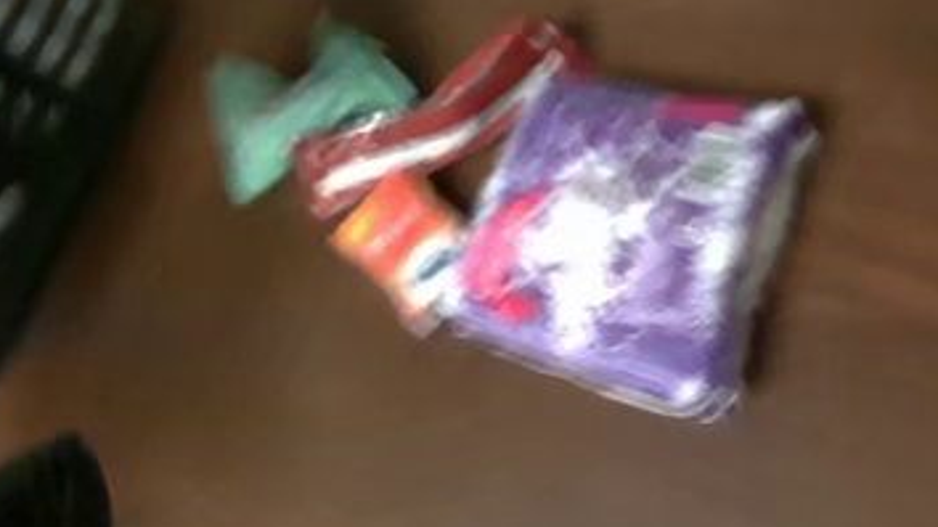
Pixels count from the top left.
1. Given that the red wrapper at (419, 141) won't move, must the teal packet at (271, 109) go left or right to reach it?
right
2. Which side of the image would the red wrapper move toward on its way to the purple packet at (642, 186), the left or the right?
right
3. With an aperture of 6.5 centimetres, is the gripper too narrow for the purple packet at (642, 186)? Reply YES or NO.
YES
